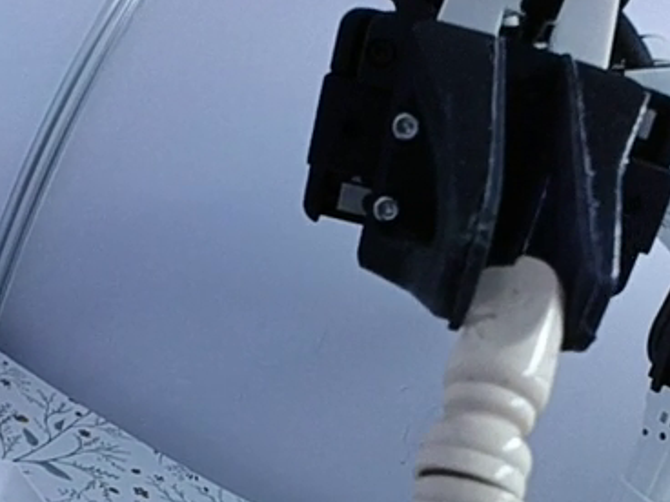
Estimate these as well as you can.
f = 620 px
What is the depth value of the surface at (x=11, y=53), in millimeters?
About 612 millimeters.
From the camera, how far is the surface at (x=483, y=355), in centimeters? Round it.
I'd say 8 centimeters.
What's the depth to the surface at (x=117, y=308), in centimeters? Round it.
The depth is 73 centimeters.
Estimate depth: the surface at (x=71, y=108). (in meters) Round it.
Approximately 0.74 meters.
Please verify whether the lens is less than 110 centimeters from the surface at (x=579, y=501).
Yes
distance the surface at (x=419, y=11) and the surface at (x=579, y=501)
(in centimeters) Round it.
approx 66 centimeters
